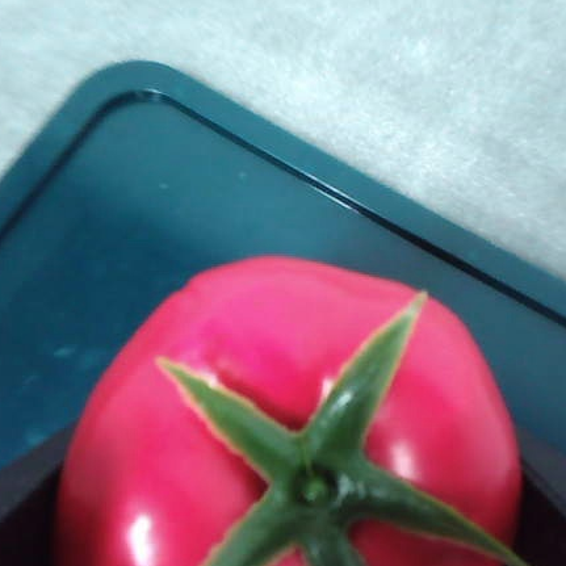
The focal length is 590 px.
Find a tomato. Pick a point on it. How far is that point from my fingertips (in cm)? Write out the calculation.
Where the fingertips would meet: at (289, 421), depth ≈ 12.3 cm
Tomato: at (159, 487), depth ≈ 7.2 cm
Forward = object depth - fingertip depth = 7.2 - 12.3 = -5.1 cm
Right of the fingertips ≈ -1.6 cm
Down from the fingertips ≈ -0.4 cm
Distance = sqrt(forward^2 + right^2 + down^2) = sqrt((-5.1)^2 + (-1.6)^2 + (-0.4)^2) = 5.4 cm
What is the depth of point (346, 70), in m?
0.202
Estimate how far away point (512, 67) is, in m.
0.200
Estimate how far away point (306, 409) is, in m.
0.076
